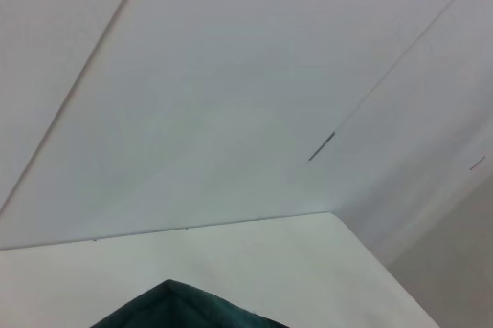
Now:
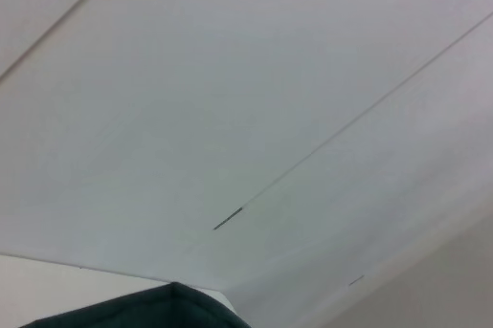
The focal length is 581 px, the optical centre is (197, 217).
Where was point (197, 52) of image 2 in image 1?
[251, 9]
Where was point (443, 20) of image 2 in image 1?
out of view
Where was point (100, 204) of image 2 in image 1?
[190, 171]
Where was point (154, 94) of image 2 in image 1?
[216, 61]
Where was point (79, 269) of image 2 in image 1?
[185, 229]
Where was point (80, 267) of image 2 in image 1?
[186, 227]
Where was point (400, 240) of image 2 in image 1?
out of view
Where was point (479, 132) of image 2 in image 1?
out of view
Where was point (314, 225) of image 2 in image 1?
[417, 125]
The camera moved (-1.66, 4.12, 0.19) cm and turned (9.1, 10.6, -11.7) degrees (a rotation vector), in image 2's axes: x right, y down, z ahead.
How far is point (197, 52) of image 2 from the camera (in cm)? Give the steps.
Same point in image 1: (251, 9)
Lens distortion: small
Corrected for the turn = (251, 9) rotated by (-9.1, -10.6, 11.7) degrees = (174, 112)
Parallax in y = 112 - 52 = 60 px
Pixels from centre = 112 - 217 = -105 px
Depth = (focal length × move down - pixels from centre × move ahead) / parallax = (581 × 4.12 - (-105) × 0.19) / 60 = (2393.72 - (-19.95)) / 60 = 2413.67 / 60 = 40.2 cm
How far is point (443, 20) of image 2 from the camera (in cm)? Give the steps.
Same point in image 1: out of view, so can't triangulate
Depth by eye ≈ 52.9 cm
